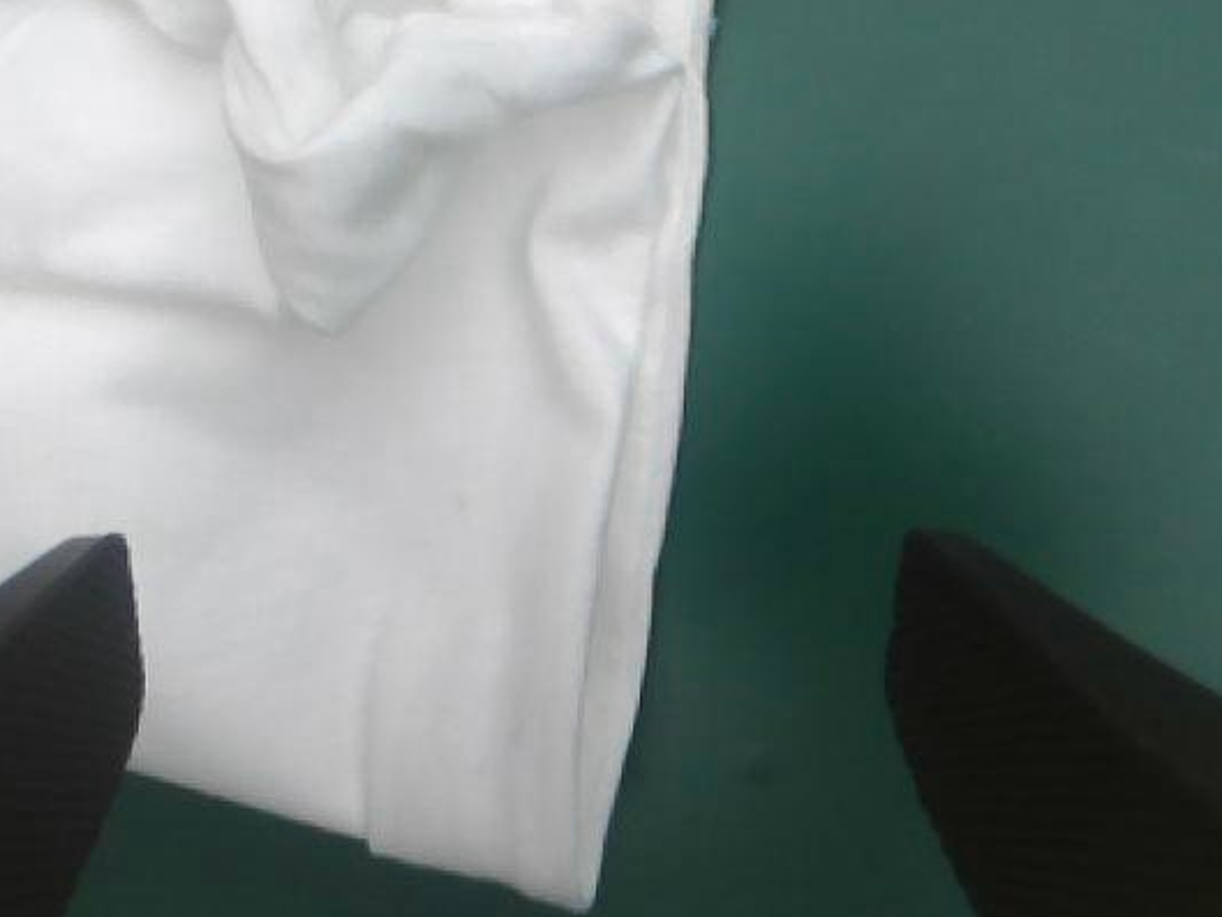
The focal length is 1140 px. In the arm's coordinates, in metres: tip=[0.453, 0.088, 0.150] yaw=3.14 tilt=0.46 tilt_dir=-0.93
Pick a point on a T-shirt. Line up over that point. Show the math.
T-shirt: pixel (107, 324)
Where the gripper would land: (611, 518)
Gap right in the image ≈ -0.094 m
Gap up in the image ≈ 0.029 m
Image right, in the arm's axes = (cos(yaw), sin(yaw)) = (cos(3.14), sin(3.14)) = (-1.000, 0.002)
Image up, in the arm's axes = (-sin(yaw), cos(yaw)) = (-0.002, -1.000)
Move = gap right × image right + gap up × image up = -0.094 × (-1.000, 0.002) + 0.029 × (-0.002, -1.000) = (0.094, -0.029) m
Goal = tip + move = (0.453, 0.088) + (0.094, -0.029) = (0.547, 0.059) m
Length of the move = √(0.094² + (-0.029)²) = 0.098 m
Lined up before moving (within 0.02 m)? 0.098 ≥ 0.02, so no
